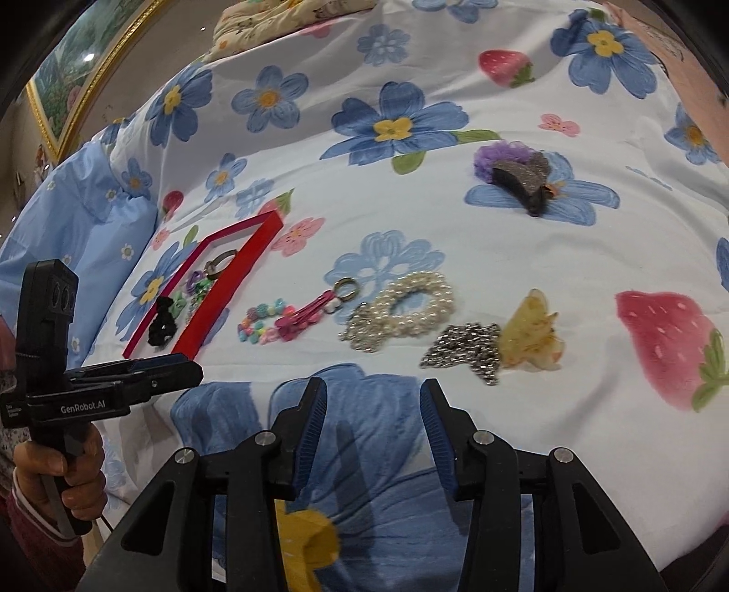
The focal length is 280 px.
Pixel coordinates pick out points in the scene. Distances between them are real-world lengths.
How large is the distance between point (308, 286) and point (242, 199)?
0.405 m

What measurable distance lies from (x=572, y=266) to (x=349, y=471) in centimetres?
21.0

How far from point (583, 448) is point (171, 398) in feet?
0.988

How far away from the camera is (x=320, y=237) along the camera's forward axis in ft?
1.057

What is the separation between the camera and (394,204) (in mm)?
306

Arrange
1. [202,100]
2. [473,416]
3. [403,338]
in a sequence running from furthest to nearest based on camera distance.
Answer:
[202,100], [403,338], [473,416]

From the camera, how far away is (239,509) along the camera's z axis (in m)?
0.048

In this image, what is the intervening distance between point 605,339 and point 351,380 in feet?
0.530

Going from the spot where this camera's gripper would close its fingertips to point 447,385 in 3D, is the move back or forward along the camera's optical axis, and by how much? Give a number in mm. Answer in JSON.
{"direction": "forward", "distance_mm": 29}

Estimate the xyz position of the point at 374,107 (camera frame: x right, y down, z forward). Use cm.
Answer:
(0.9, -42.2, 46.6)

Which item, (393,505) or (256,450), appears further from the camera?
(393,505)

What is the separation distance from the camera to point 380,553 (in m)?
0.103

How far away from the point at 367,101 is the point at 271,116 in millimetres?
215

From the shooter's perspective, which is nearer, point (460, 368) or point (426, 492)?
point (426, 492)

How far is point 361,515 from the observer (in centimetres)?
11.7

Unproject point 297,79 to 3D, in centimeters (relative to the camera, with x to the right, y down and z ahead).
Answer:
(-15.6, -50.1, 43.3)

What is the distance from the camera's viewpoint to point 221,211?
546mm

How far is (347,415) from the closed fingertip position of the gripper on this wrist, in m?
0.027

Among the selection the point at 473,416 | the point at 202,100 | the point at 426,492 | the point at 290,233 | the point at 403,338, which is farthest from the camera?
the point at 202,100

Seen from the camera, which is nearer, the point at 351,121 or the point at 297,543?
the point at 297,543

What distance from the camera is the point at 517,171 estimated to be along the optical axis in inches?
9.19

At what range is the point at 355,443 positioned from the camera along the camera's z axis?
0.134 meters

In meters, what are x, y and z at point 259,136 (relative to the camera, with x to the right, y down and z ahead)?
(-0.256, -0.406, 0.517)

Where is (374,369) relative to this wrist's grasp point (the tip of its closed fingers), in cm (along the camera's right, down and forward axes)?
(0.1, 0.1, 5.2)

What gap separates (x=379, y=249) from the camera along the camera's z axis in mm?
266

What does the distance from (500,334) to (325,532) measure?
0.158 meters

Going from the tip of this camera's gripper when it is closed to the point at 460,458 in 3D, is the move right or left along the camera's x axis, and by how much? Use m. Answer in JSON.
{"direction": "right", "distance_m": 0.025}
